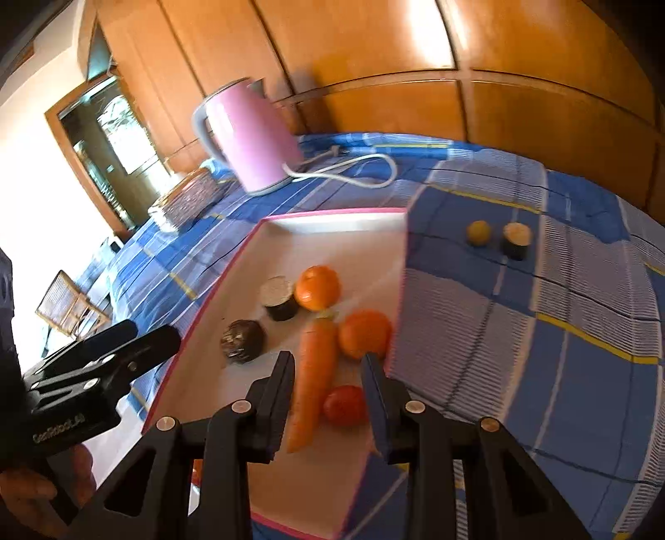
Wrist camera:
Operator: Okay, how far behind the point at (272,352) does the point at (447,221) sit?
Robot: 4.8 cm.
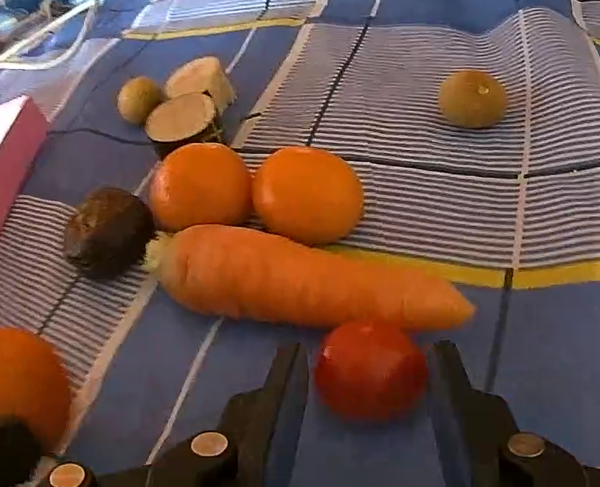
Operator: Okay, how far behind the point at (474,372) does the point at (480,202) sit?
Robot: 3.6 cm.
